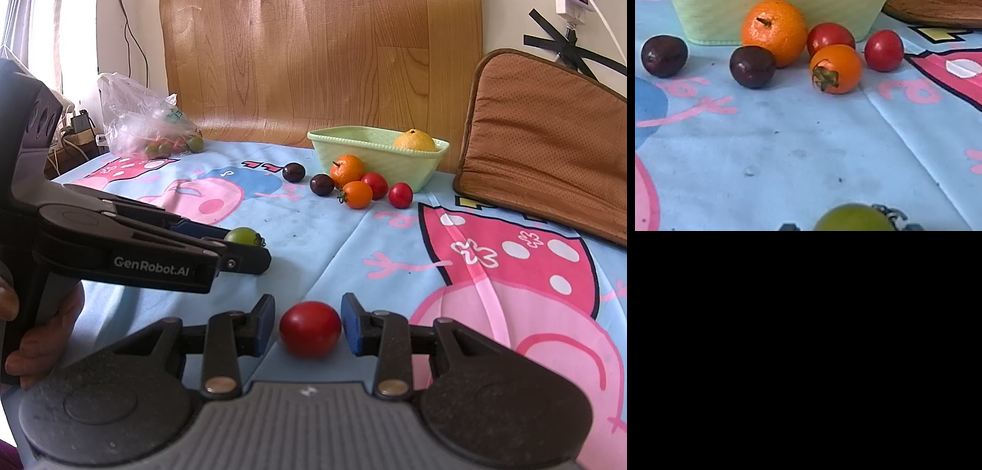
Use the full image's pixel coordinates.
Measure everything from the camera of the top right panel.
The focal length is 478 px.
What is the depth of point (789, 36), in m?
0.271
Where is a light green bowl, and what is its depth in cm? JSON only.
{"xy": [717, 6], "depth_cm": 28.3}
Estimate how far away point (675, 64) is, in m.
0.256
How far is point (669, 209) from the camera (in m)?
0.174
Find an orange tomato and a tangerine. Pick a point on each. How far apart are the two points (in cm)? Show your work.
Orange tomato: pixel (837, 68), depth: about 25.3 cm
Tangerine: pixel (775, 30), depth: about 26.9 cm
Gap in the image plane: about 4.4 cm
Depth gap = 26.9 - 25.3 = 1.6 cm
Distance = sqrt(gap in the image plane^2 + depth gap^2) = sqrt(4.4^2 + 1.6^2) = 4.7 cm
